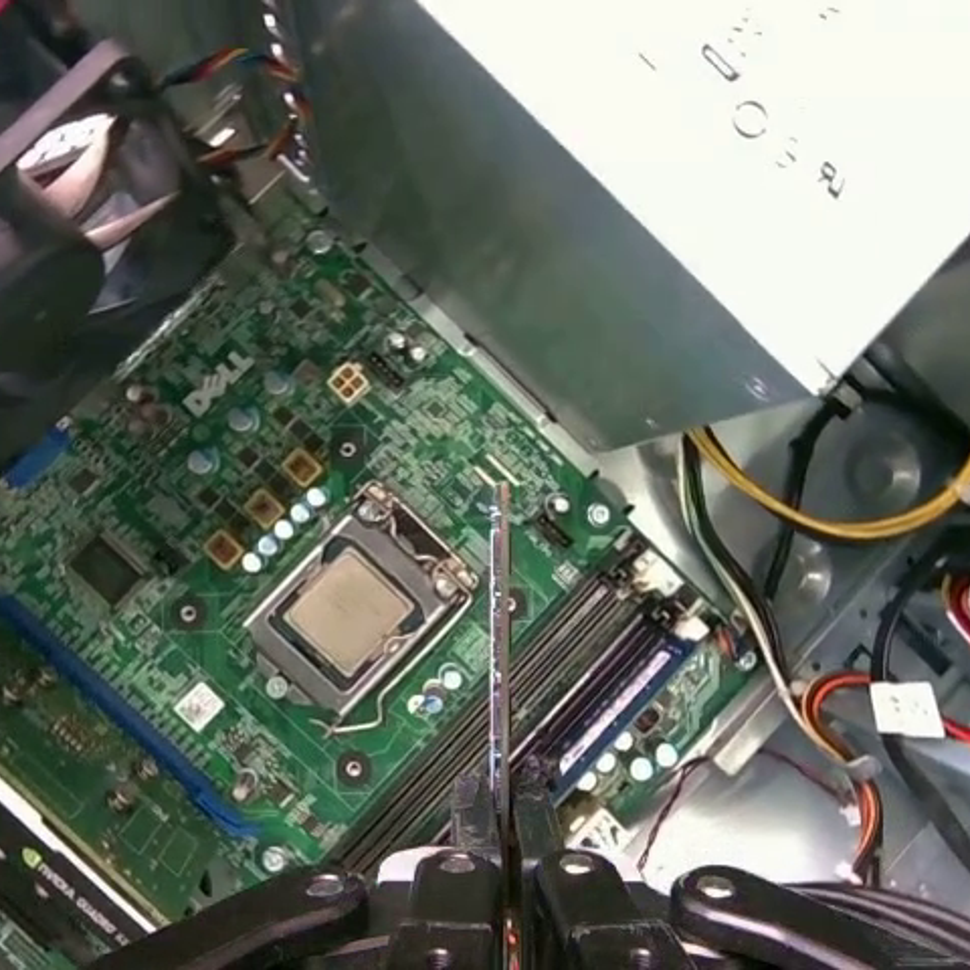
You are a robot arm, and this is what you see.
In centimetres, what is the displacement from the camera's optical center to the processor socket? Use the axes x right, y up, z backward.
(-2.5, -3.2, -26.2)
